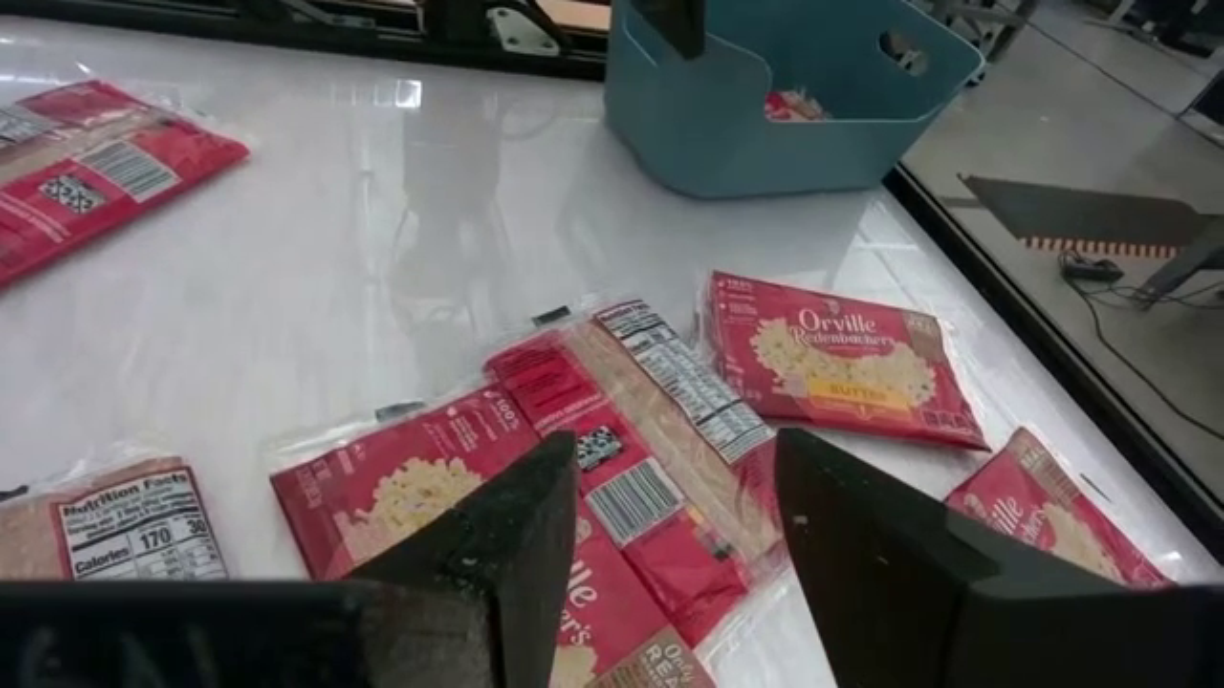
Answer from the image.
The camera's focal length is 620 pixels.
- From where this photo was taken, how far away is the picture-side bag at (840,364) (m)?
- 0.36 metres
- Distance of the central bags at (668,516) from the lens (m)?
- 0.27 metres
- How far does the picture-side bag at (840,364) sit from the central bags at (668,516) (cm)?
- 15 centimetres
